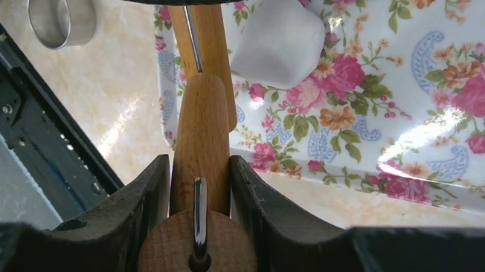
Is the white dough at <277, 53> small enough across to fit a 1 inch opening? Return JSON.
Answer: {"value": false}
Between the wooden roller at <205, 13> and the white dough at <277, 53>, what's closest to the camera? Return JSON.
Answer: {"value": "wooden roller"}
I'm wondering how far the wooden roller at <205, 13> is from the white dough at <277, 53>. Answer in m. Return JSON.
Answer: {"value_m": 0.082}
